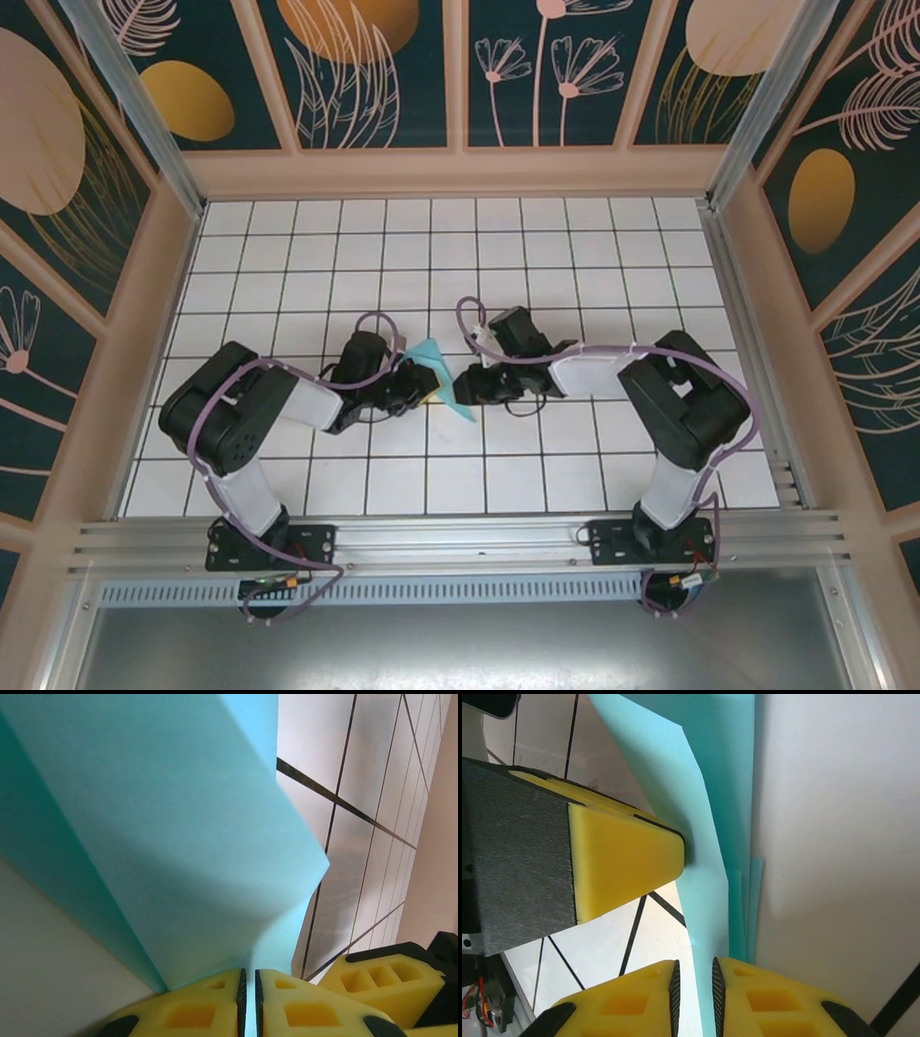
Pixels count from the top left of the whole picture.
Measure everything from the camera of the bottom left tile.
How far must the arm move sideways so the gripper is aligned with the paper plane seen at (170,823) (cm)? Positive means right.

-1.9

